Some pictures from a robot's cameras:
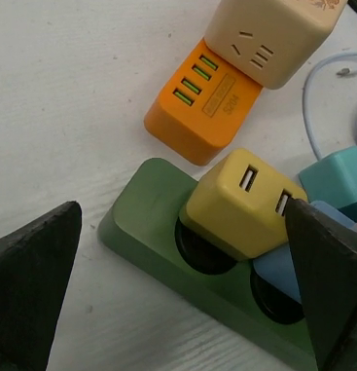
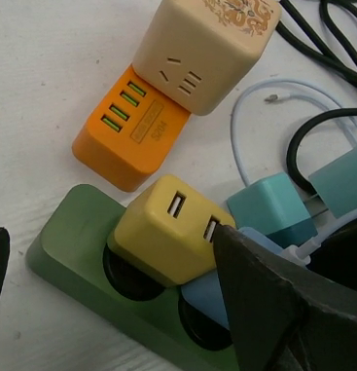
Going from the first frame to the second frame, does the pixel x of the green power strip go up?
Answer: No
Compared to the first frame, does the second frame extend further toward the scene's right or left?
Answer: Right
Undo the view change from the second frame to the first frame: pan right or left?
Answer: Right
